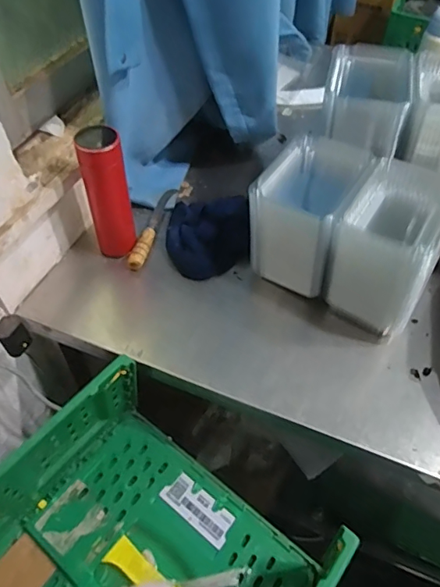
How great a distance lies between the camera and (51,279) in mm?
811

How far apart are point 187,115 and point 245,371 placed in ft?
1.58

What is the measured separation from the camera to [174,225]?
2.786 ft

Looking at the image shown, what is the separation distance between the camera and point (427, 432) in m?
0.64

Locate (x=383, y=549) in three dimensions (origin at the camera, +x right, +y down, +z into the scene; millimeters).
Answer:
(386, 597, 1139)

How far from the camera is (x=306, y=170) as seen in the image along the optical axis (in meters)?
0.75

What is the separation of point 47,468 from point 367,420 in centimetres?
44.4

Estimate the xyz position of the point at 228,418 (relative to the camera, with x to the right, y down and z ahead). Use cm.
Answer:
(2.0, 26.3, 104.3)

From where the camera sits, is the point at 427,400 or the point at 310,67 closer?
the point at 427,400

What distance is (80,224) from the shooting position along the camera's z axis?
856 mm

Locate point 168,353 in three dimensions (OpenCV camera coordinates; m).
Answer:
(-0.074, 0.087, 0.722)

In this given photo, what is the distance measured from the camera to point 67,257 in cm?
83.5

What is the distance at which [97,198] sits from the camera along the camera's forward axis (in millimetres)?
734

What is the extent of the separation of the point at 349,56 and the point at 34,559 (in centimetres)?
89.5

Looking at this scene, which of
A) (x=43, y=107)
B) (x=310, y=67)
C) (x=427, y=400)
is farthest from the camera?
(x=310, y=67)

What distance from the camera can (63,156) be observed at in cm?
74.7

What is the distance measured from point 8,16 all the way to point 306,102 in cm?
66.8

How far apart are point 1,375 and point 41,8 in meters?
0.57

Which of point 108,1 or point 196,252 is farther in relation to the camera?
point 196,252

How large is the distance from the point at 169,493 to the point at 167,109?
62.5 centimetres

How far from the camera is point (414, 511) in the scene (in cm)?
105.2

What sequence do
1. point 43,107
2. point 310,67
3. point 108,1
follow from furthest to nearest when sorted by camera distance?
point 310,67, point 43,107, point 108,1
